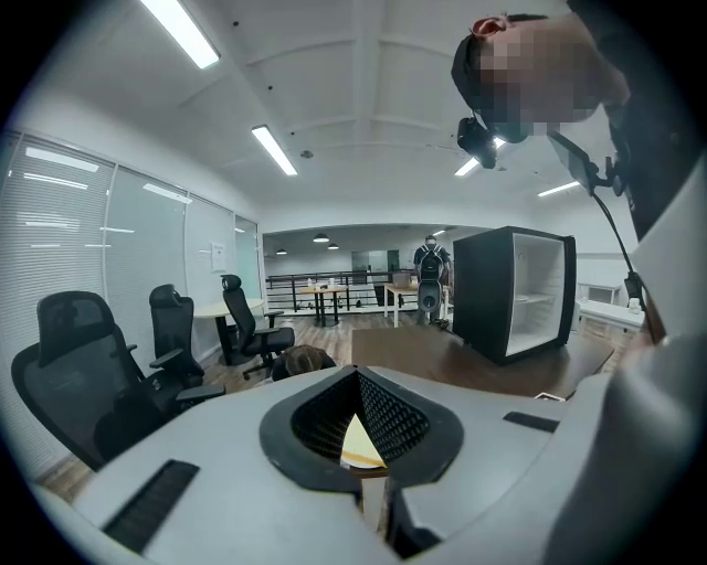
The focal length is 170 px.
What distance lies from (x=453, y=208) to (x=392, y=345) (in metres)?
4.316

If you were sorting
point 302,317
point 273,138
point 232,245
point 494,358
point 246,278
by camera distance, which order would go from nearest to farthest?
point 494,358 < point 273,138 < point 232,245 < point 246,278 < point 302,317

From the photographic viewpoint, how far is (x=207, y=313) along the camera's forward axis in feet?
5.087

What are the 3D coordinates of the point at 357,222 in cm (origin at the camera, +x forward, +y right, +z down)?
(366.1, 9.5, -146.2)

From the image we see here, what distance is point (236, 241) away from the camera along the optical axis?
2824 millimetres

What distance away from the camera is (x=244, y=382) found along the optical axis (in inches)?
57.81

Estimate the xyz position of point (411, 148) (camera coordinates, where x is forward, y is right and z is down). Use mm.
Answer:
(2839, 1235, -2933)

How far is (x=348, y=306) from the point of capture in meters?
4.004

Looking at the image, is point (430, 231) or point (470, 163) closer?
point (470, 163)

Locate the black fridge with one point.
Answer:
(514,292)

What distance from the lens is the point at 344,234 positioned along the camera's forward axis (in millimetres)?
5546

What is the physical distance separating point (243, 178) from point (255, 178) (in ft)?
1.363

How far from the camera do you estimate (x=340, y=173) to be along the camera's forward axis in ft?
11.361

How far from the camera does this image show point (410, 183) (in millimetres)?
3517

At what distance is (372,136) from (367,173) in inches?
36.54

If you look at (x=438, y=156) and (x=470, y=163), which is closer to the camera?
(x=470, y=163)

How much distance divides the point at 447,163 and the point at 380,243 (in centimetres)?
312.9

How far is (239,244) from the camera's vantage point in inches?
114.14
